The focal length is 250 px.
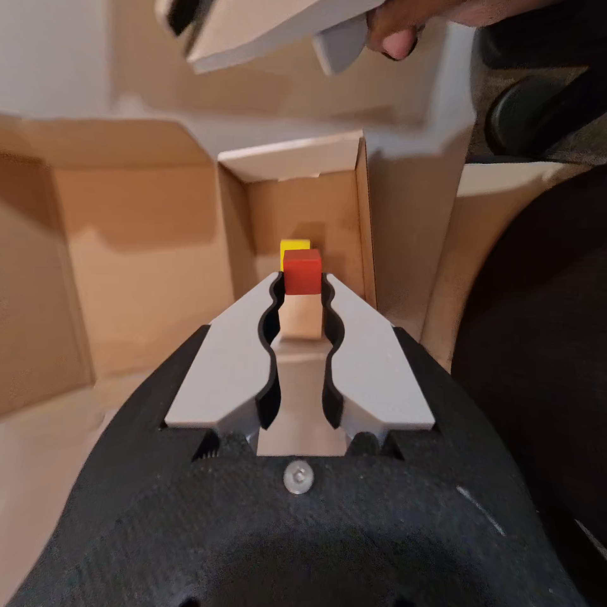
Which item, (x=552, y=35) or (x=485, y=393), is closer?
(x=552, y=35)

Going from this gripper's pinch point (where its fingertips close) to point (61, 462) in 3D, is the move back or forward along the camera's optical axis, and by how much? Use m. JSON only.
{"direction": "forward", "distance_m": 0.154}

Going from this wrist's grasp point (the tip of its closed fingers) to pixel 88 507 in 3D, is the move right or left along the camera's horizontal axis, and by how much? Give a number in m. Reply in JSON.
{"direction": "left", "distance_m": 0.041}

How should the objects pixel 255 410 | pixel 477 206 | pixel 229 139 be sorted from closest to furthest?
pixel 255 410, pixel 229 139, pixel 477 206

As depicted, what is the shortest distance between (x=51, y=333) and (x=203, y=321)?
0.090 metres

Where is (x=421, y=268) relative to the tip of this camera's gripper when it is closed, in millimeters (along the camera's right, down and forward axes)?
(106, -17, 77)

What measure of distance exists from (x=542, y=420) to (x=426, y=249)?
0.173 m

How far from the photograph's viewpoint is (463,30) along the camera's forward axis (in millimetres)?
196

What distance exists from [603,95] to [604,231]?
22.3cm

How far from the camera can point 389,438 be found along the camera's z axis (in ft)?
0.205

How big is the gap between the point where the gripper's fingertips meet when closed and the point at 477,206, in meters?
0.260

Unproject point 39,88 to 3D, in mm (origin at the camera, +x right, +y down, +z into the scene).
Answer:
(-254, -207, 246)

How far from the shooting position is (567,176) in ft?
0.947

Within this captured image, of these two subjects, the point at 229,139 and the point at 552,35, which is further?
the point at 229,139

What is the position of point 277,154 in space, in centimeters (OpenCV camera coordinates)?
(-1.9, -10.7, 18.3)

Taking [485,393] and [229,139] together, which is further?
[485,393]

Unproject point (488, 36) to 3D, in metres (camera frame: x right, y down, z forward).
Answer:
(0.122, -0.176, 0.168)

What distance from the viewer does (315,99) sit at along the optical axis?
220 mm

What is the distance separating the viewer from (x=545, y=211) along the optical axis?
250 millimetres

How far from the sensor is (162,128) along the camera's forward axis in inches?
5.56

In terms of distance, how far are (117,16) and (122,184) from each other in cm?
19.1

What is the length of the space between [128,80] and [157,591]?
34.8cm

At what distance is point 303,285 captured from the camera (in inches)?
5.38

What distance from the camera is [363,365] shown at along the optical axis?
0.261ft

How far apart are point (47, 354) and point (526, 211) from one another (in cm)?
42.9

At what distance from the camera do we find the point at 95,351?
179 millimetres

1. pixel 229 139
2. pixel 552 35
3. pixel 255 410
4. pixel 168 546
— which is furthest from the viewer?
pixel 229 139
